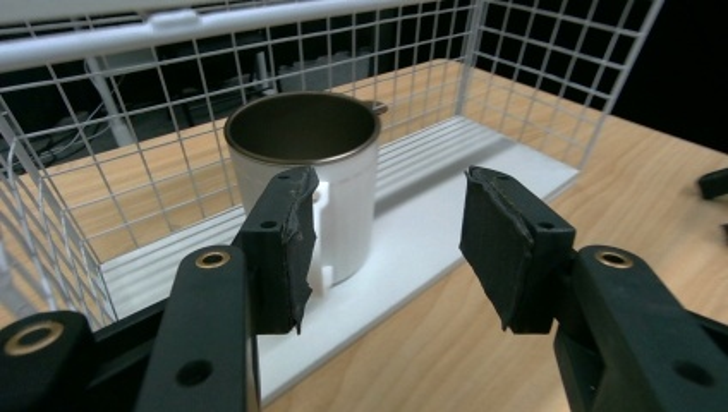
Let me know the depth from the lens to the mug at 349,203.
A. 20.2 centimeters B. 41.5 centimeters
A
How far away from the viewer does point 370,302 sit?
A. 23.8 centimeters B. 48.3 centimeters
A
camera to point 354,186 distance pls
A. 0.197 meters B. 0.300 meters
A
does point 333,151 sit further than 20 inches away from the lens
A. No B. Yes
A
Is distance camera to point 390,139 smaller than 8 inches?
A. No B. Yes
A
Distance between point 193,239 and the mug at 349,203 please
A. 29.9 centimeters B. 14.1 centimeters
B
